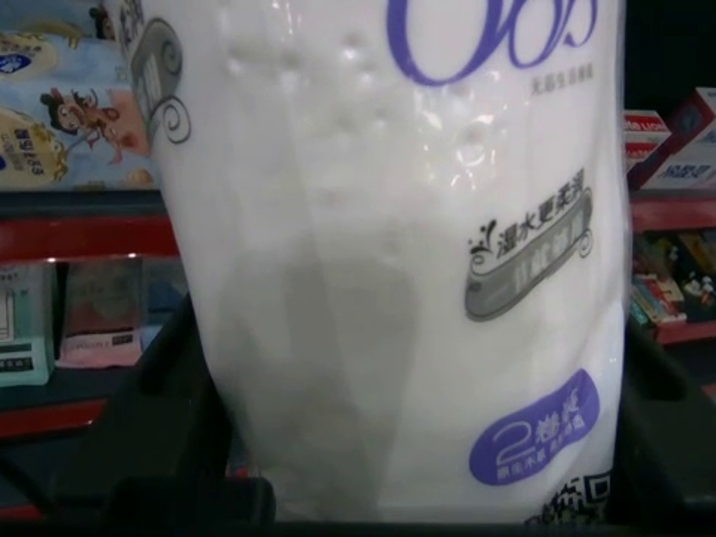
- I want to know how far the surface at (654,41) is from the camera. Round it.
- 80cm
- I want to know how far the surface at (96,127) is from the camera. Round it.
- 36cm
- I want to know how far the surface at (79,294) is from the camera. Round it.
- 76cm
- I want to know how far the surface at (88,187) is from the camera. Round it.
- 40cm
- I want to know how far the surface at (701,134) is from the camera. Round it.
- 50cm
